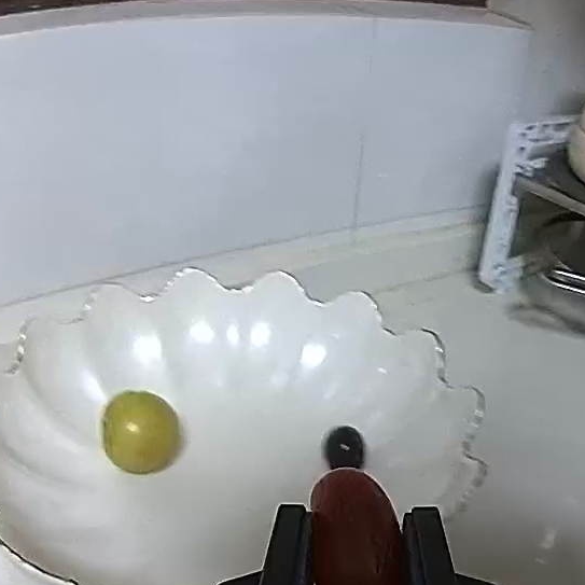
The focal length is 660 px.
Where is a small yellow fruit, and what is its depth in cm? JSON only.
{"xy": [139, 425], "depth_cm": 35.5}
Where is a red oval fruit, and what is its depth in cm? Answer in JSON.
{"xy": [354, 527], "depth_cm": 11.1}
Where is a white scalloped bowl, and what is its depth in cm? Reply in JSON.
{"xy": [259, 366], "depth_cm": 45.5}
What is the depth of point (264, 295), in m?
0.462
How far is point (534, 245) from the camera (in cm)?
61.1
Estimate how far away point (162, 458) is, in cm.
36.9
